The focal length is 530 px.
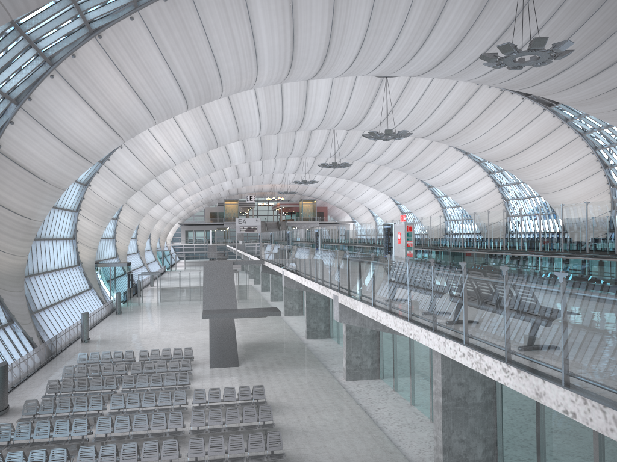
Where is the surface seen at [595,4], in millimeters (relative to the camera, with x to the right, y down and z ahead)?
(14893, -11768, 27718)

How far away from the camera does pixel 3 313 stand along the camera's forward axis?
88.1ft

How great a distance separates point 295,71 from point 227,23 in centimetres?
687

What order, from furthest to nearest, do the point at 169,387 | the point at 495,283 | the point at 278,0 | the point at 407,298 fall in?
the point at 278,0 → the point at 169,387 → the point at 407,298 → the point at 495,283

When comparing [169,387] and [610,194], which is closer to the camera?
[169,387]

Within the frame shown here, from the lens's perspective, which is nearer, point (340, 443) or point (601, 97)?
point (340, 443)

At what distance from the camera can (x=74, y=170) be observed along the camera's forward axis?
28.6 m

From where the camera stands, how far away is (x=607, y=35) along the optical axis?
97.0ft

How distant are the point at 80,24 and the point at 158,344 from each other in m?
18.6

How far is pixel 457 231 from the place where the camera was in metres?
20.6

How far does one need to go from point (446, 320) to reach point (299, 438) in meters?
11.2

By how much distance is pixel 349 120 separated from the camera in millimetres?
49403

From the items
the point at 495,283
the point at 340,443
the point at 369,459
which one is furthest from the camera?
the point at 340,443

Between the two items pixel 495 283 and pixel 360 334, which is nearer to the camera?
pixel 495 283

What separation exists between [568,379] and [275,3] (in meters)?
23.8

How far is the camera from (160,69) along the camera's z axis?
25920 mm

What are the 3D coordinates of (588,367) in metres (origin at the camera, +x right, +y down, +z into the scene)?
(2.40, 1.17, 4.56)

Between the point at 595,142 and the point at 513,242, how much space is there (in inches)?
1473

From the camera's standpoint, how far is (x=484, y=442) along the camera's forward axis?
46.6ft

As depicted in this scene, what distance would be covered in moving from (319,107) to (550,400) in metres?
42.9

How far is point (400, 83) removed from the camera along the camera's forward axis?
44293 millimetres

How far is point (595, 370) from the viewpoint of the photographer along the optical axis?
449 centimetres

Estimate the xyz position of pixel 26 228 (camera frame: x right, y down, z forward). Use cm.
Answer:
(-1474, -11, 2791)
